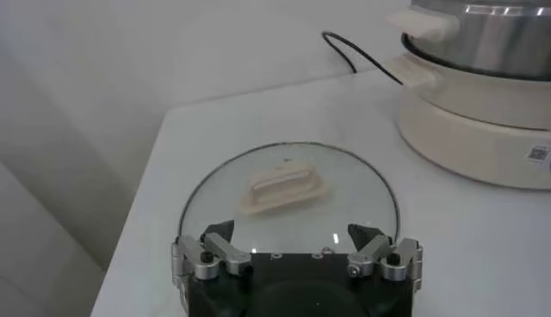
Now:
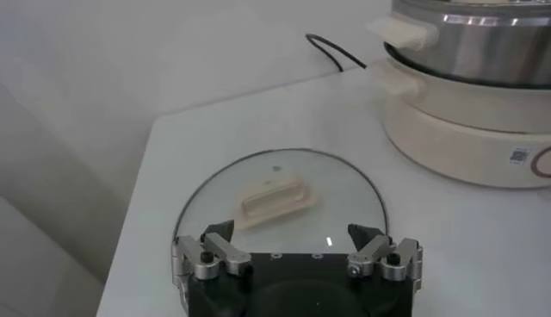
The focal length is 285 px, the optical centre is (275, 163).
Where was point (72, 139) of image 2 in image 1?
[85, 125]
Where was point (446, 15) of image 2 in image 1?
[468, 6]
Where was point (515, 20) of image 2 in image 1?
[541, 9]
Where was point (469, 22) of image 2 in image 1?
[492, 13]
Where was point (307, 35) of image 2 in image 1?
[323, 33]
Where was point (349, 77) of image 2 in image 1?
[363, 78]
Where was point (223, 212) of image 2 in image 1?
[231, 199]
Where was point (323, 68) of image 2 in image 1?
[337, 68]
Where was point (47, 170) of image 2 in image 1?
[59, 155]
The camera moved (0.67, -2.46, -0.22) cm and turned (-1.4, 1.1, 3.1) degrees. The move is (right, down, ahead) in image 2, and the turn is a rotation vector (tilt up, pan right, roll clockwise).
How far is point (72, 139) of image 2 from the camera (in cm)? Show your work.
In image 1: (85, 125)
Lens distortion: small
Corrected for the turn = (85, 125) rotated by (1.4, -1.1, -3.1) degrees = (74, 128)
Parallax in y = 128 - 139 = -11 px
Pixels from centre = 128 - 163 = -35 px
Depth = (focal length · move down - pixels from centre · move ahead) / parallax = (285 · (-2.46) - (-35) · (-0.22)) / (-11) = (-701.1 - 7.7) / (-11) = -708.8 / (-11) = 64.4 cm
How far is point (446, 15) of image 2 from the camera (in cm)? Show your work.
In image 1: (468, 6)
Lens distortion: small
Corrected for the turn = (468, 6) rotated by (1.4, -1.1, -3.1) degrees = (454, -11)
Parallax in y = -11 - 15 = -26 px
Pixels from centre = -11 - 163 = -174 px
Depth = (focal length · move down - pixels from centre · move ahead) / parallax = (285 · (-2.46) - (-174) · (-0.22)) / (-26) = (-701.1 - 38.28) / (-26) = -739.38 / (-26) = 28.4 cm
